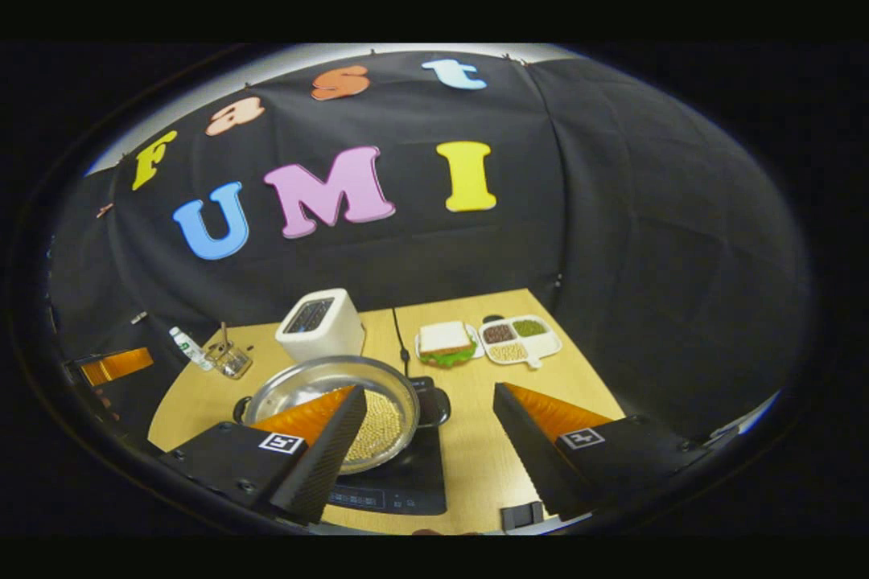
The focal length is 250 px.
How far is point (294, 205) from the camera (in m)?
0.52
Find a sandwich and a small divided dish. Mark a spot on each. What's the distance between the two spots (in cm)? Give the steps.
Sandwich: at (447, 346), depth ≈ 43.2 cm
Small divided dish: at (519, 338), depth ≈ 45.0 cm
Offset in the image plane ≈ 14.4 cm
Depth offset = 45.0 − 43.2 = 1.8 cm
Total distance = √(offset in the image plane² + depth offset²) = √(14.4² + 1.8²) = 14.5 cm
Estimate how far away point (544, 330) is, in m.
0.45
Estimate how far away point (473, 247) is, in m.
0.67
